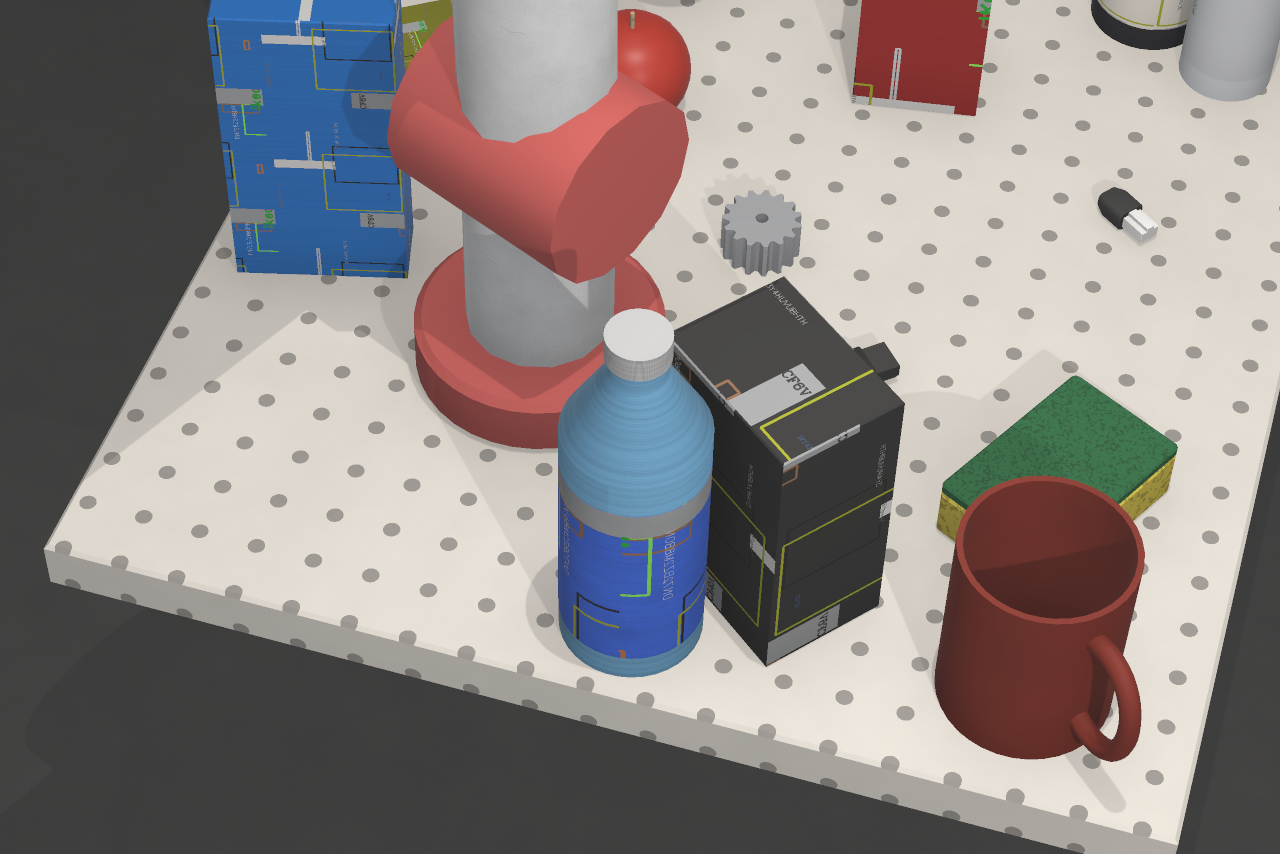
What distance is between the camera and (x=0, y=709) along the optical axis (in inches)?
91.39

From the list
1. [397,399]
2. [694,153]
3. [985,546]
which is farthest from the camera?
[694,153]

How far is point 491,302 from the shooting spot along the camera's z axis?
4.822ft

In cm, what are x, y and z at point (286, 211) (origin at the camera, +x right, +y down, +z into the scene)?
(-18.0, -11.0, 154.3)

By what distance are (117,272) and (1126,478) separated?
1357 millimetres

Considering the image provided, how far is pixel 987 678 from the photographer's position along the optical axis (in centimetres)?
135.8

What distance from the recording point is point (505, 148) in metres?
1.38

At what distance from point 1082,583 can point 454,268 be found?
1.180 ft

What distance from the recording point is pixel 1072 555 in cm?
139.8

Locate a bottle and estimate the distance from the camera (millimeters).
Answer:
(634, 505), 1320 millimeters

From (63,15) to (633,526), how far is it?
64.78 inches

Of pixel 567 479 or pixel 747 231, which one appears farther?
pixel 747 231

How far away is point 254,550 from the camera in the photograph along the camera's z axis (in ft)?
4.80

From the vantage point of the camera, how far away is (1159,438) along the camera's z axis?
1.47m

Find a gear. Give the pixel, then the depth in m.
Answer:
(761, 232), 1.575 m

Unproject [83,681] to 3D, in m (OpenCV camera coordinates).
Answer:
(-0.429, 0.196, 2.340)

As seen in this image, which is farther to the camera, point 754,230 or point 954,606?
point 754,230

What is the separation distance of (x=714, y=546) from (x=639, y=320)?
162 millimetres

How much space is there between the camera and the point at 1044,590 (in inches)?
56.08
